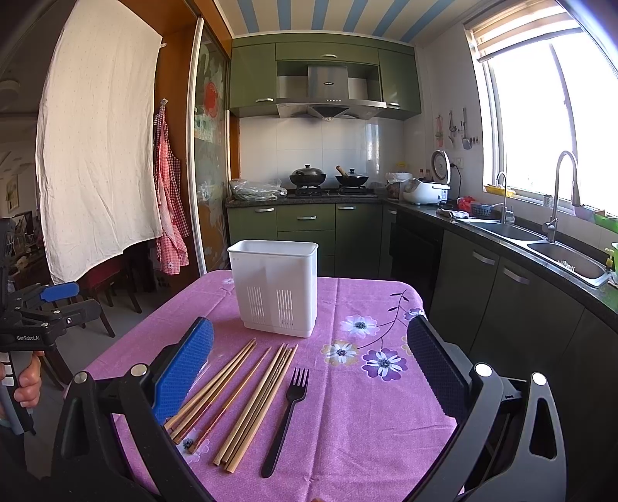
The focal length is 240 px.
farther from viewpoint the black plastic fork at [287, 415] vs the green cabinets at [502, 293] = green cabinets
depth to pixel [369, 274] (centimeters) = 208.3
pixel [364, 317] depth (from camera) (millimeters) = 456
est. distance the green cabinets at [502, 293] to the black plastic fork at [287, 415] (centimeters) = 80.3
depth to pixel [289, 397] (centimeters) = 27.6
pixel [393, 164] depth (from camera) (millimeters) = 2284
